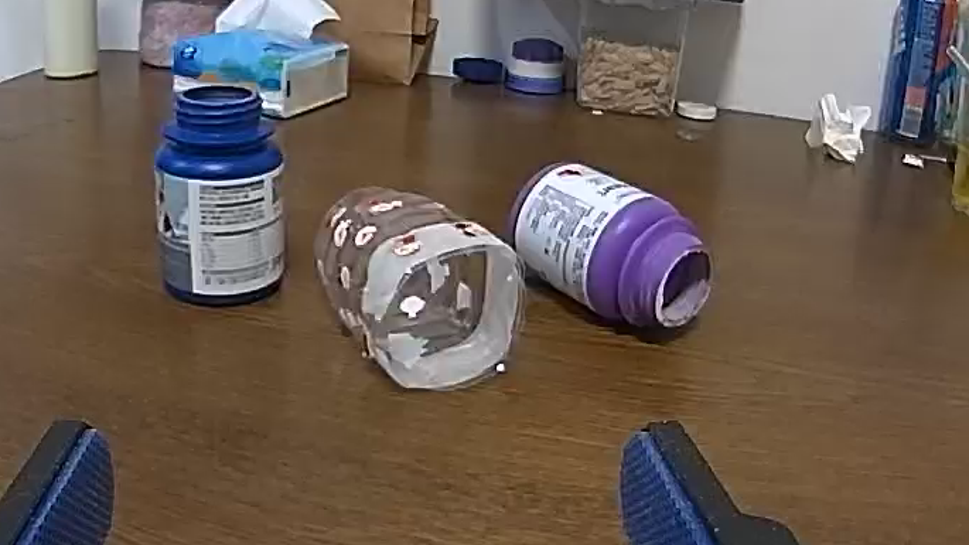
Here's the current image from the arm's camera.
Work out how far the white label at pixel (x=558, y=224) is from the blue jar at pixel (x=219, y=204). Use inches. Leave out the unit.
6

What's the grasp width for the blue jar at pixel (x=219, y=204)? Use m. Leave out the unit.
0.06

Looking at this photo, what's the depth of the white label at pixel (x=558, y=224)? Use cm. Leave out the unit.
41

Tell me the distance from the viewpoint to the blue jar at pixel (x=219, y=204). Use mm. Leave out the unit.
398

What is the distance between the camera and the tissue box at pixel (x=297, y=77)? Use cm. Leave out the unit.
75

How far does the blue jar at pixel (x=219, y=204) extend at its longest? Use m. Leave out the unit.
0.10

